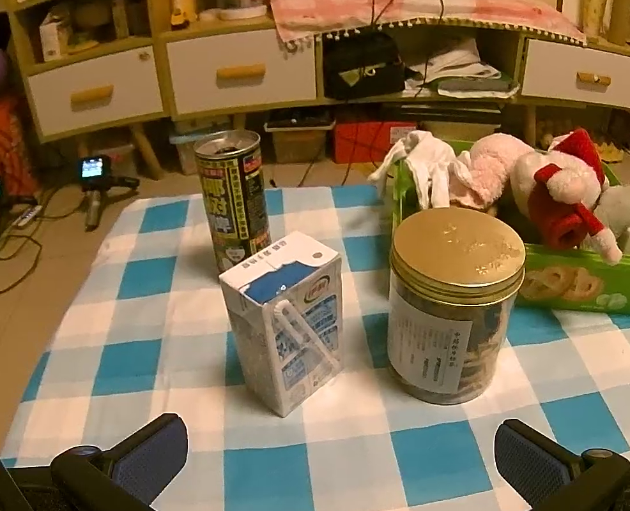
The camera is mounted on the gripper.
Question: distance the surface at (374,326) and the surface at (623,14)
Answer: The estimated distance from the surface at (623,14) to the surface at (374,326) is 147.2 centimetres.

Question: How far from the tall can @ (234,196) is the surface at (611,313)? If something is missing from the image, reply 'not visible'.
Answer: The distance from the surface at (611,313) to the tall can @ (234,196) is 33.7 centimetres.

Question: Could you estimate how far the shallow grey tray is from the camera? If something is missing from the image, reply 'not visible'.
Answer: not visible

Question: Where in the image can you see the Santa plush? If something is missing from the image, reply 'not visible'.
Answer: (563,189)

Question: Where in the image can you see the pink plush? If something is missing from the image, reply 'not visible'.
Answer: (486,170)

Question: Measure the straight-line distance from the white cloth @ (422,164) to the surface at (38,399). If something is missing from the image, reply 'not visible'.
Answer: As the crow flies, the white cloth @ (422,164) to the surface at (38,399) is 37.7 centimetres.

